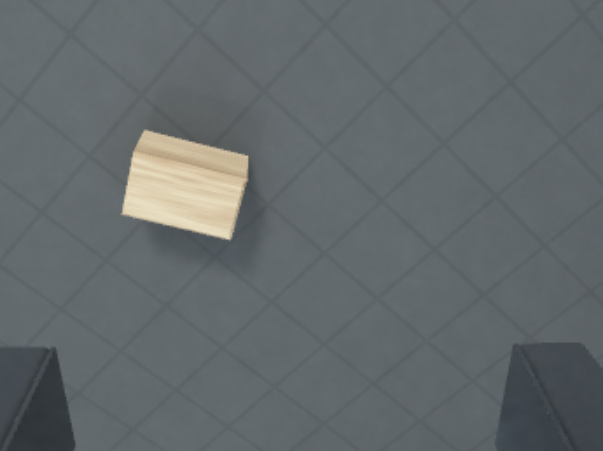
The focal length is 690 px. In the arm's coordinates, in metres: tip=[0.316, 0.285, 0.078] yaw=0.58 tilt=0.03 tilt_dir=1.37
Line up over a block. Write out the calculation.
Block: at (186, 184)
Going straight down, the gripper lands at: (270, 110)
Offset right in the image ≈ -0.028 m
Offset up in the image ≈ -0.017 m
Image right, in the arm's axes = (cos(yaw), sin(yaw)) = (cos(0.58), sin(0.58)) = (0.836, 0.548)
Image up, in the arm's axes = (-sin(yaw), cos(yaw)) = (-0.548, 0.836)
Move = offset right × image right + offset up × image up = -0.028 × (0.836, 0.548) + (-0.017) × (-0.548, 0.836) = (-0.014, -0.030) m
Target = tip + move = (0.316, 0.285) + (-0.014, -0.030) = (0.302, 0.255) m
Length of the move = √((-0.014)² + (-0.030)²) = 0.033 m
Already lined up (within 0.02 m)? 0.033 ≥ 0.02, so no
